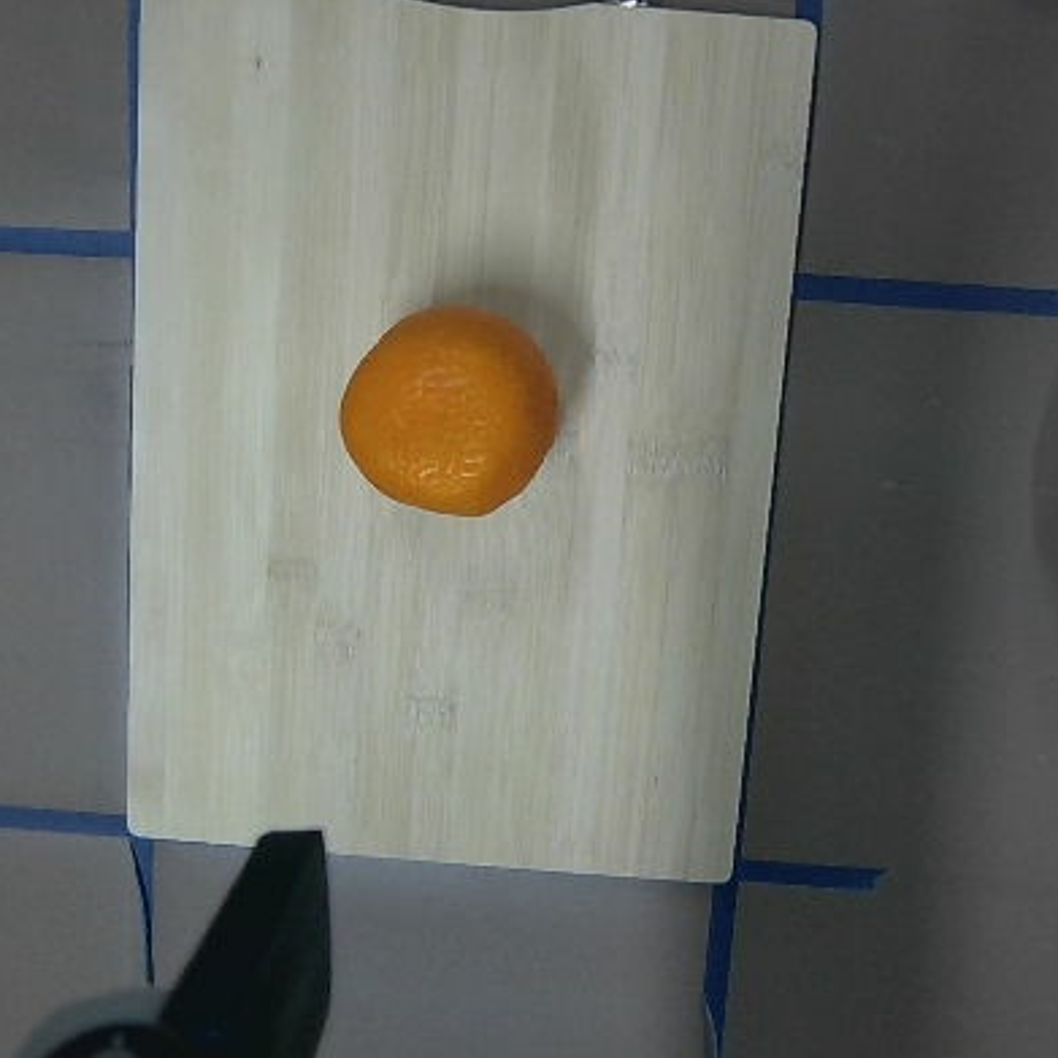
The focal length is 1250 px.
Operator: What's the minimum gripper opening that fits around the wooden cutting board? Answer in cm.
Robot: 23.8 cm.
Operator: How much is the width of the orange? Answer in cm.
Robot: 6.6 cm.
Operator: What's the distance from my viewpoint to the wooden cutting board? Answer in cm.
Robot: 48.5 cm.
